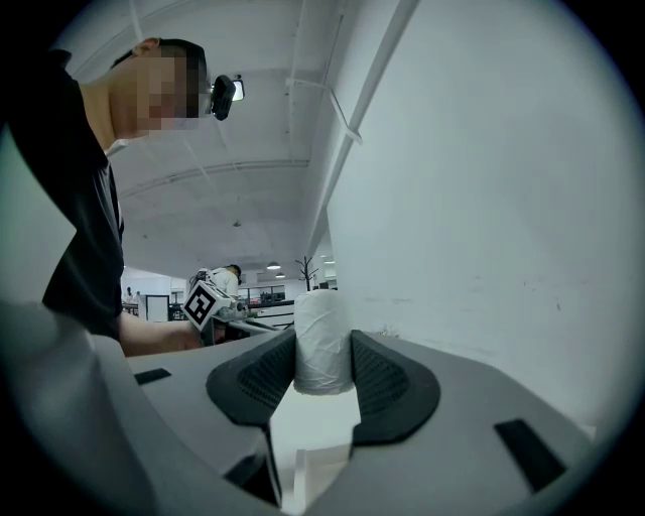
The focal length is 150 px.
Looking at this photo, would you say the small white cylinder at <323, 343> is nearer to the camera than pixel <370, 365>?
Nope

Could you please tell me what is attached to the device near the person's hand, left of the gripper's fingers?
It is a square black-and-white fiducial marker.

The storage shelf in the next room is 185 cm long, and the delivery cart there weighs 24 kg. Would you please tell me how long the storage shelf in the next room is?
185 cm

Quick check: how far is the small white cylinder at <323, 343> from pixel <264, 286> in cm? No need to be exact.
A straight line from the small white cylinder at <323, 343> to pixel <264, 286> would be 521 cm long.

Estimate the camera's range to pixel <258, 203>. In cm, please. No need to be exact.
Pixel <258, 203> is at a depth of 354 cm.

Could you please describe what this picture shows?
A fisheye view from a gripper shows its two black fingers holding a white cylindrical object beside a pale wall, with a person in dark clothing and head-mounted gear on the left.

